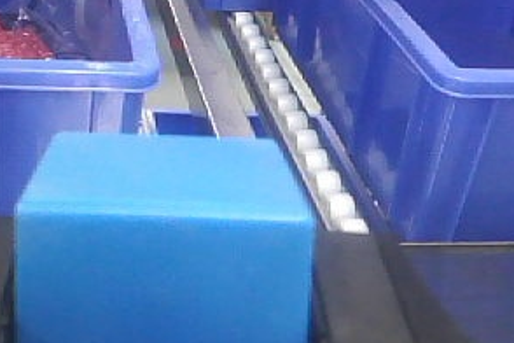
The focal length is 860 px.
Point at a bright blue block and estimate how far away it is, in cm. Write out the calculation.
Pixel: (165, 310)
Endpoints: (17, 304), (310, 314)
Span in the image = sqrt((310 - 17)^2 + (314 - 304)^2) = 293 px
Real span: about 3.4 cm
Distance from the camera = focal length * real span / span in the image = 860 * 3.4 / 293 = 10.0 cm
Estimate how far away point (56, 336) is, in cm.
10.0
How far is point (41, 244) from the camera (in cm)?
9.6
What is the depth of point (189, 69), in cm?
93.5
